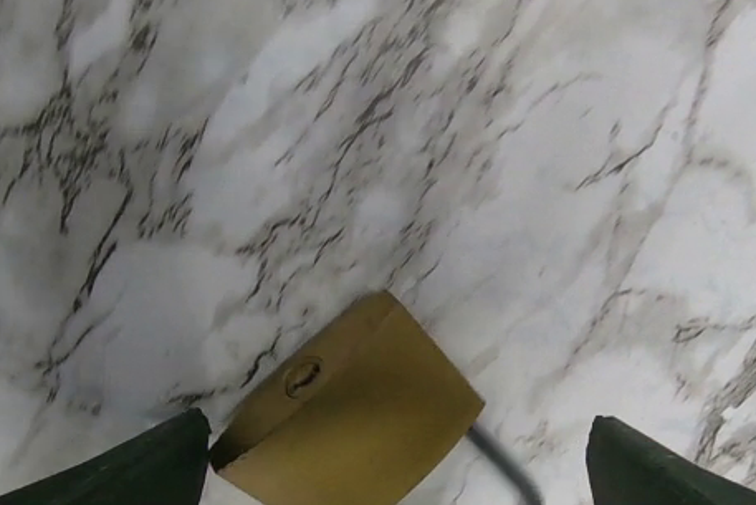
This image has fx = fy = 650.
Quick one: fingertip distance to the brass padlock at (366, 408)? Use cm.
Around 0.9 centimetres.
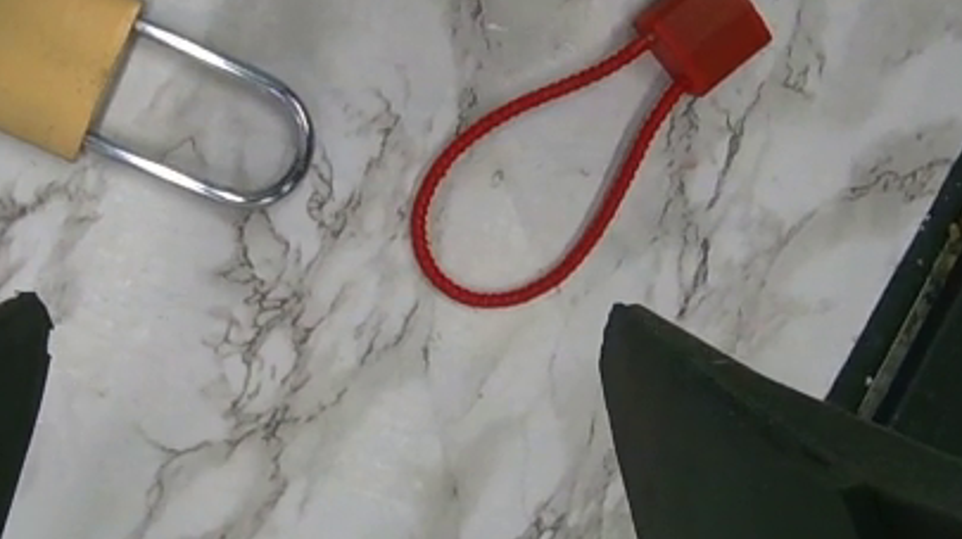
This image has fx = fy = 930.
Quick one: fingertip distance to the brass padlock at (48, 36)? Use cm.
Around 18.4 centimetres.
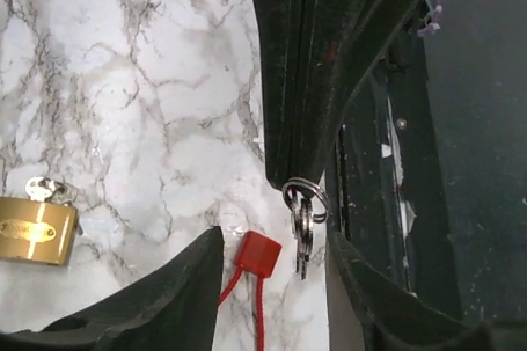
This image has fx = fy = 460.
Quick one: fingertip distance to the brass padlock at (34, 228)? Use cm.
Around 25.9 centimetres.
